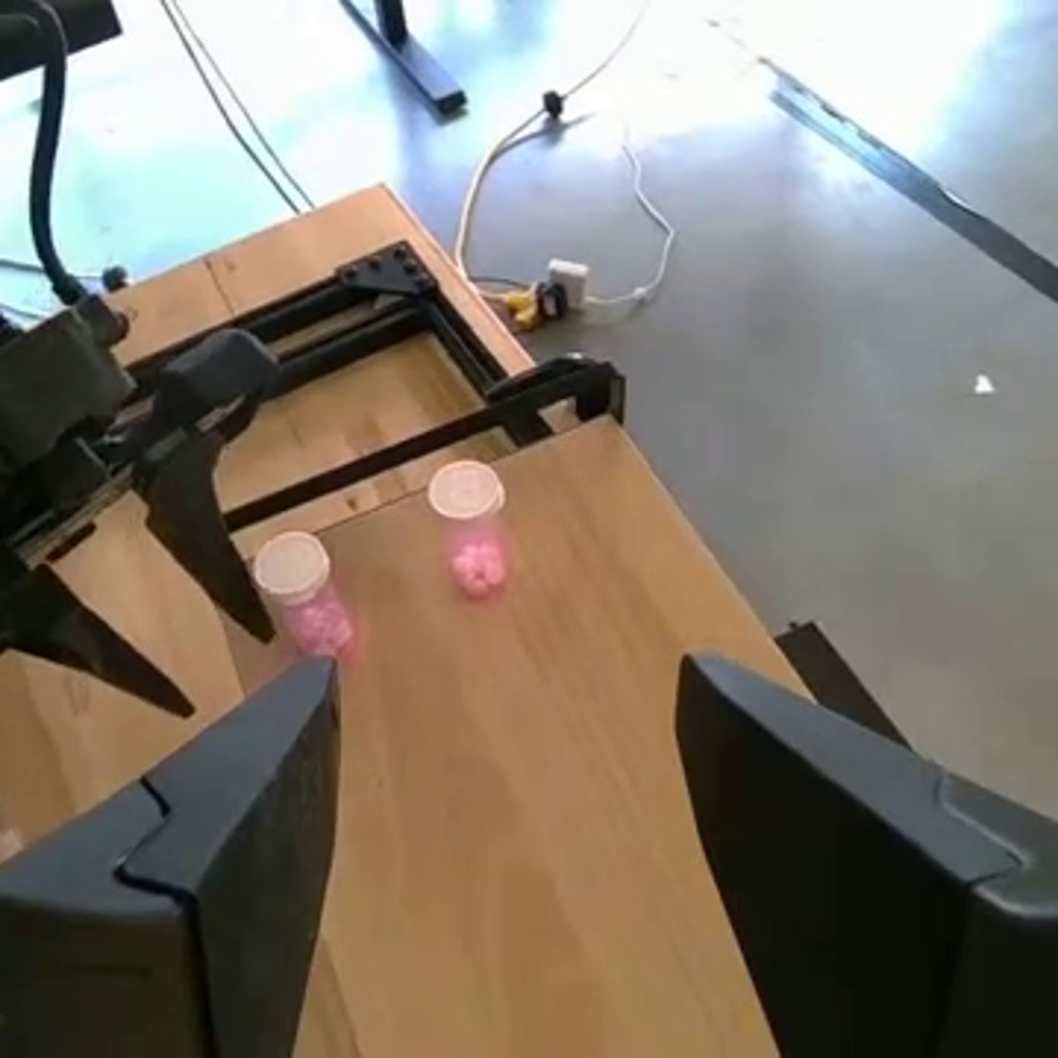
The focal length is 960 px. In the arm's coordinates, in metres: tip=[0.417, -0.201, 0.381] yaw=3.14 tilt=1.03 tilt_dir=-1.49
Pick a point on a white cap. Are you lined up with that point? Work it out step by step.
White cap: pixel (292, 559)
Going straight down, the gripper lands: below the picture
Error right in the picture ≈ -0.086 m
Error up in the picture ≈ 0.151 m
Picture right, in the arm's axes = (cos(yaw), sin(yaw)) = (cos(3.14), sin(3.14)) = (-1.000, 0.002)
Picture up, in the arm's axes = (-sin(yaw), cos(yaw)) = (-0.002, -1.000)
Move = error right · picture right + error up · picture up = -0.086 · (-1.000, 0.002) + 0.151 · (-0.002, -1.000) = (0.086, -0.151) m
Goal = tip + move = (0.417, -0.201) + (0.086, -0.151) = (0.503, -0.352) m
Length of the move = √(0.086² + (-0.151)²) = 0.174 m
Lined up (within 0.02 m)? 0.174 ≥ 0.02, so no
